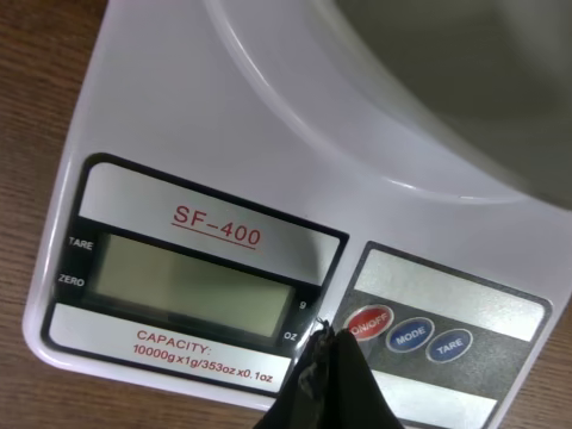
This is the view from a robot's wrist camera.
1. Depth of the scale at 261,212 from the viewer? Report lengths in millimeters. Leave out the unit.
104
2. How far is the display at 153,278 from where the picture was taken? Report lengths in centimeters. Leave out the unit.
10.3
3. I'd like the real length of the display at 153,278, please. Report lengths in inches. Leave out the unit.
1.9
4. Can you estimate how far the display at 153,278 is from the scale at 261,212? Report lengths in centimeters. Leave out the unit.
3.4
